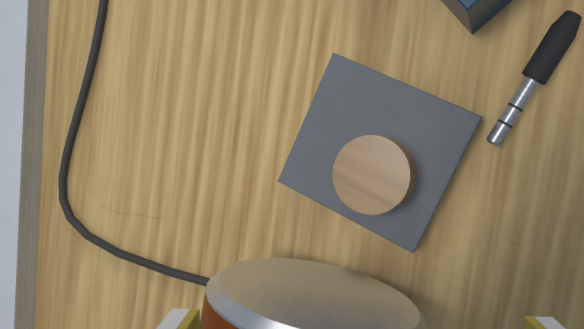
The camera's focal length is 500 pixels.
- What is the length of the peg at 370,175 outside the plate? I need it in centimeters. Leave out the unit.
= 1.7
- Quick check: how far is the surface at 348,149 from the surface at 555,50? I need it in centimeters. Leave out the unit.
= 8.8
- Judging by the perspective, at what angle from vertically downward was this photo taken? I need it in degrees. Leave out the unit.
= 23
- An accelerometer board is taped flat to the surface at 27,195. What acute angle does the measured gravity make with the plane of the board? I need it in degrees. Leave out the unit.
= 0
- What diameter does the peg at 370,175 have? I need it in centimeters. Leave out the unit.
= 3.1
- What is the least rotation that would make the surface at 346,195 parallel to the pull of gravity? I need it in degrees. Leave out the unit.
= 90
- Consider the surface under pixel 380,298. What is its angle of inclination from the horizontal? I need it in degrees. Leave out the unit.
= 90
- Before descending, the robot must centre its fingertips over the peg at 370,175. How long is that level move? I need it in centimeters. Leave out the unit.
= 4.3
